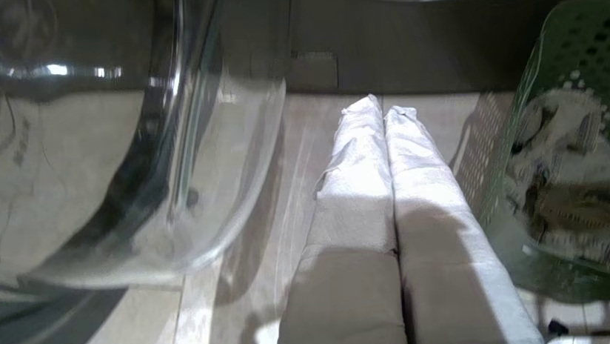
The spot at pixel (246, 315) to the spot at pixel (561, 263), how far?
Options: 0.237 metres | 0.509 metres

0.509 metres

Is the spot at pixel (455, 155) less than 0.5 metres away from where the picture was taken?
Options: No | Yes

No

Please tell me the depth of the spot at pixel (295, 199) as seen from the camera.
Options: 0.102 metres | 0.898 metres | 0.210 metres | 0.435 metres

0.898 metres

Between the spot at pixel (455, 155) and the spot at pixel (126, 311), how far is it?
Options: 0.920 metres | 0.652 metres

0.652 metres

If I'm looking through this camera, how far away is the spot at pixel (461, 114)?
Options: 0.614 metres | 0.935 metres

0.935 metres

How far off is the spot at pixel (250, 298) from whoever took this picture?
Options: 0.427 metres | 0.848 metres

0.848 metres

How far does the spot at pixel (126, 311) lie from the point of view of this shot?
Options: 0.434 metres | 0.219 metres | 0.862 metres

0.862 metres

